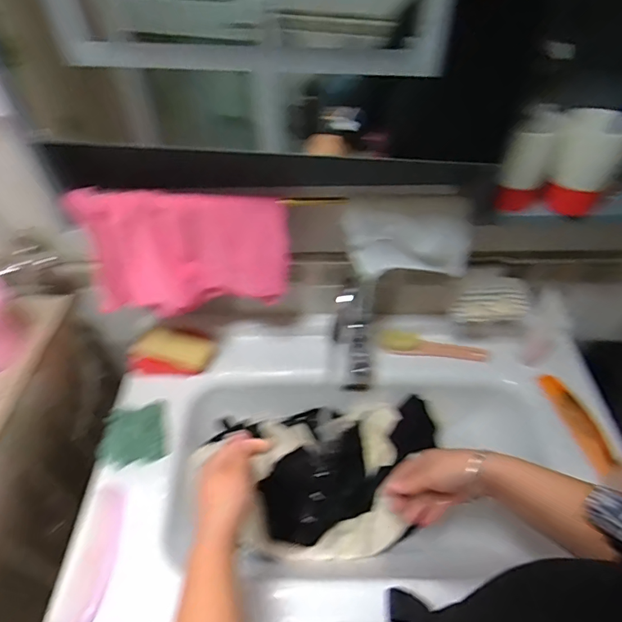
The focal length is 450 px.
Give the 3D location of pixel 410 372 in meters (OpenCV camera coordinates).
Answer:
(0.183, 0.114, 0.834)

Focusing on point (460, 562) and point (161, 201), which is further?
point (460, 562)

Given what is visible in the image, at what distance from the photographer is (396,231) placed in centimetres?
60.0

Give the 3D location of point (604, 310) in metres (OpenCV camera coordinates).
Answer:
(0.556, -0.002, 0.857)

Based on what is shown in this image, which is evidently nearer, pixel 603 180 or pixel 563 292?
pixel 603 180

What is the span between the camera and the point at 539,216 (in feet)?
1.831

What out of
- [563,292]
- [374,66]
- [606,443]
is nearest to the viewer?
[606,443]

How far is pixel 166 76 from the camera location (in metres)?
1.903

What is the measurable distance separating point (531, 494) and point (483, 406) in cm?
31.3

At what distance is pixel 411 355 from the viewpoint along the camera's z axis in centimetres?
83.8

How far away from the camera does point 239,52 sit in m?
1.668

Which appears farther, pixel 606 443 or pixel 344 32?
pixel 344 32

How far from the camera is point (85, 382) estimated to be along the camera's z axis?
2.681ft

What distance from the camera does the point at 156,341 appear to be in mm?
821

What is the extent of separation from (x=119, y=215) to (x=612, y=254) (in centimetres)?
77.7

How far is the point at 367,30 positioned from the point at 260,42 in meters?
0.471

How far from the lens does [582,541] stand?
0.469 meters

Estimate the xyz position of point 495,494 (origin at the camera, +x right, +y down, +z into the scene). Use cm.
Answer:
(21.3, 21.3, 52.3)

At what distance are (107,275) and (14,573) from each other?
0.441 m

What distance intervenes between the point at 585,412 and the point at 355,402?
0.375 m

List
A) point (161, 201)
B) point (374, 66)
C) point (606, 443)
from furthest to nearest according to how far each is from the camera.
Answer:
point (374, 66), point (606, 443), point (161, 201)

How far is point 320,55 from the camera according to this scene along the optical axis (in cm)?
147.6

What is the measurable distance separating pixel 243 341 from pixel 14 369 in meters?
0.365
